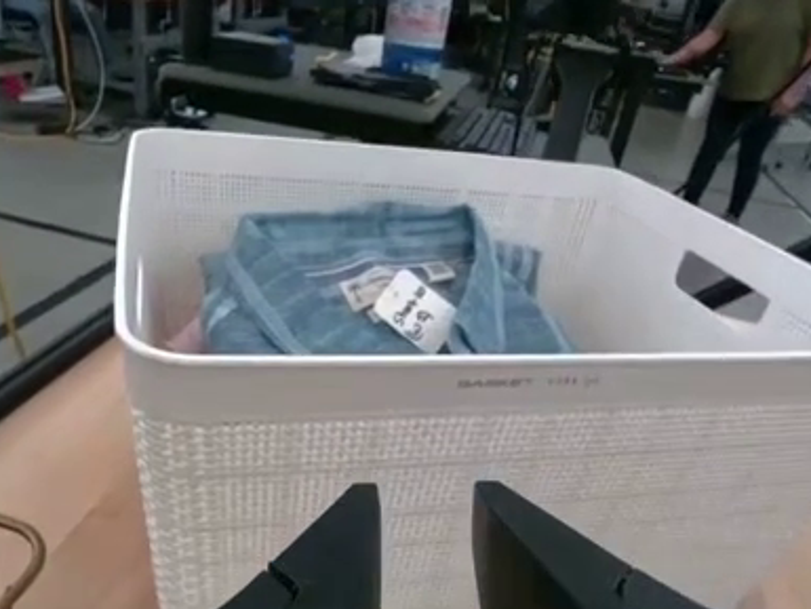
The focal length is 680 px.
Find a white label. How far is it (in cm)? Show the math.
Position in the image: (416, 308)
Edge pixels: (386, 287), (447, 336)
Size in pixels = sqrt((447 - 386)^2 + (336 - 287)^2) = 78 px
Physical size: about 4.8 cm
Distance from the camera = focal length * physical size / size in pixels = 680 * 4.8 / 78 = 41.8 cm
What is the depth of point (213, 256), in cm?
45.3
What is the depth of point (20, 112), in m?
4.47
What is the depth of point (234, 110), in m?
1.14
